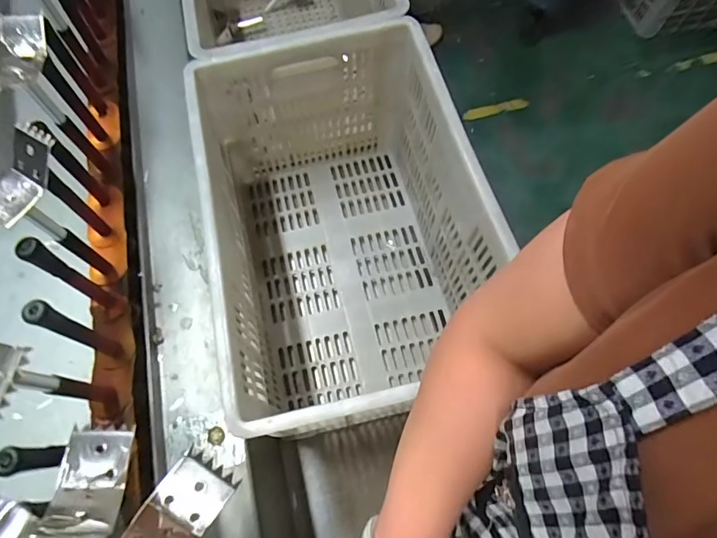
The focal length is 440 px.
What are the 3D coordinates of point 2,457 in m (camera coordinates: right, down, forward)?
(-0.251, 0.132, 0.289)

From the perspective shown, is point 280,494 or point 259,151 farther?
point 259,151

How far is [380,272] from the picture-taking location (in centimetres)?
70.3

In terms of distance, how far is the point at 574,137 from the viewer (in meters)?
1.513

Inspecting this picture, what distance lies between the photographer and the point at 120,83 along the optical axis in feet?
2.048

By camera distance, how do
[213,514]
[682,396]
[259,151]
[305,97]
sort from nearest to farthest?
[682,396], [213,514], [305,97], [259,151]

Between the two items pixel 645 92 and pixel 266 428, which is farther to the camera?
pixel 645 92

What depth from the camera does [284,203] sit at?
0.739 meters

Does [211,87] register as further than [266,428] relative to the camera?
Yes

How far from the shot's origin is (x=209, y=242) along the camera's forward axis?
444mm

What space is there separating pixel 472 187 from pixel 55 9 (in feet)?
1.743

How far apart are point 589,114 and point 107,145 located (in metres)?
1.521

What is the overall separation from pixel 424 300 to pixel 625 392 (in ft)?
1.512

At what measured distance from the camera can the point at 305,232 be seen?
71.6 cm

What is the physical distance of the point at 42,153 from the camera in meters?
0.356

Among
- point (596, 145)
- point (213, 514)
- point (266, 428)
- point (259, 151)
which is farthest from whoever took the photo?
point (596, 145)

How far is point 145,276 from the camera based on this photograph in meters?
0.519

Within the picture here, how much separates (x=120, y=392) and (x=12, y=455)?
15.9cm

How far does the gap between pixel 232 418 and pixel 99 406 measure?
0.173m

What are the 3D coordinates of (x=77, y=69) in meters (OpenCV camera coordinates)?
(-0.355, -0.252, 0.526)

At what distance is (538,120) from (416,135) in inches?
42.42

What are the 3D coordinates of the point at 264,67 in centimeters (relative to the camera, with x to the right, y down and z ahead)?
(-12.5, -26.3, 56.2)

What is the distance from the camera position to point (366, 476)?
0.596 metres
